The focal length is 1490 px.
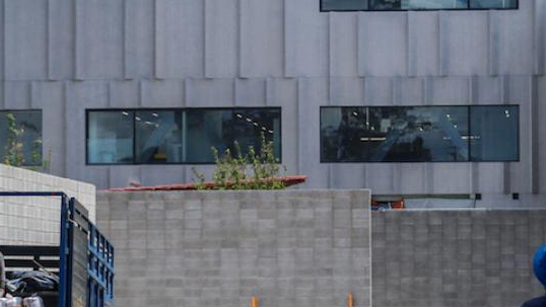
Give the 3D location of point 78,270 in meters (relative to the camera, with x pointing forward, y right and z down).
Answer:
(20.80, -2.70, 1.62)

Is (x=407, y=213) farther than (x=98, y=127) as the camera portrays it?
No

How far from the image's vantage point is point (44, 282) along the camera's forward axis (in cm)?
2167

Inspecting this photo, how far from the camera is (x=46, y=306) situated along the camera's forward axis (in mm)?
21269

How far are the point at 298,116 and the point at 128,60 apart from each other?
531 centimetres

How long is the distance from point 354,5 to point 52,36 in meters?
8.99

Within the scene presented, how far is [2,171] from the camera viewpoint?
2492 centimetres

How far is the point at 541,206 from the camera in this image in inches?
1742

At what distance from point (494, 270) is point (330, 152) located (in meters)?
10.3

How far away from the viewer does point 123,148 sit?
44614mm

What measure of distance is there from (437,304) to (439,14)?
458 inches

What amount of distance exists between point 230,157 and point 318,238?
11293 millimetres

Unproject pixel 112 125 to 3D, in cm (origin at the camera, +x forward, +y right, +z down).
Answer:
(4470, -479, -84)

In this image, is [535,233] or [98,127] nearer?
[535,233]

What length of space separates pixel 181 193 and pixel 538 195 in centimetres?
1490

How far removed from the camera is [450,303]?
34753 mm

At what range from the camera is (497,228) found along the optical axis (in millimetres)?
34697

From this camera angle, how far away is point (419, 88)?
4357cm

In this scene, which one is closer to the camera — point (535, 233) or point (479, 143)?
point (535, 233)

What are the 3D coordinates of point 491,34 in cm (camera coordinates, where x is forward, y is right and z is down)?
(4354, 638, -347)

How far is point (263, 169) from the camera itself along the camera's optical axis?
1512 inches
